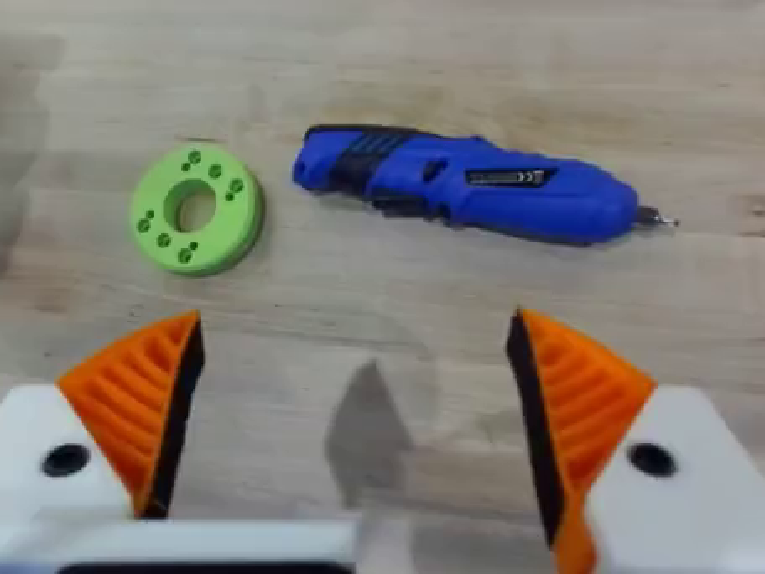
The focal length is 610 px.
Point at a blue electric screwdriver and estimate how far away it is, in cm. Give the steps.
Location: (460, 182)
Endpoints: (299, 155), (658, 212)
Span in pixels = √((658 − 299)² + (212 − 155)²) = 363 px
Physical span ≈ 22.0 cm
Distance = focal length × physical span ÷ span in pixels = 610 × 22.0 ÷ 363 = 37.0 cm
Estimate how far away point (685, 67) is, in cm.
38.8
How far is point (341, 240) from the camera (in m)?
0.405
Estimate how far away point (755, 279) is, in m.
0.354
